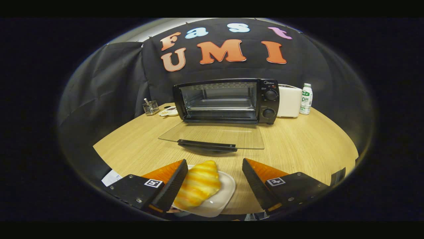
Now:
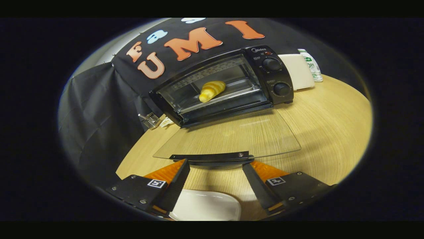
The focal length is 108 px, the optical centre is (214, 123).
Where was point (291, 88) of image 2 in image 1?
[275, 114]
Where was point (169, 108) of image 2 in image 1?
[181, 102]
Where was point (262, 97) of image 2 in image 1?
[252, 115]
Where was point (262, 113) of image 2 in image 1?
[248, 126]
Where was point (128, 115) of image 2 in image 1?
[128, 95]
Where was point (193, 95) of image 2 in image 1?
[200, 98]
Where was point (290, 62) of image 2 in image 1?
[285, 95]
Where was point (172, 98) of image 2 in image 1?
[187, 95]
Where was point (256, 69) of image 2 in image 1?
[258, 95]
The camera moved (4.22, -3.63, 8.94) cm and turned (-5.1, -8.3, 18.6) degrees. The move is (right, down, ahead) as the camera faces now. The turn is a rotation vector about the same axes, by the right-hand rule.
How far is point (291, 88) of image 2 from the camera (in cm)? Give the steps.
Same point in image 1: (275, 114)
Lens distortion: too large to triangulate
Depth by eye ≈ 19.2 cm
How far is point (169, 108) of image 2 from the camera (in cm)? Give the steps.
Same point in image 1: (181, 102)
Lens distortion: too large to triangulate
Depth by eye ≈ 32.7 cm
